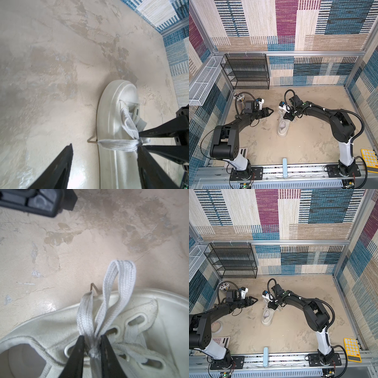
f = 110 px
How close are the fingertips to the sneaker at x=107, y=117, distance-wise? Approximately 9.9cm.
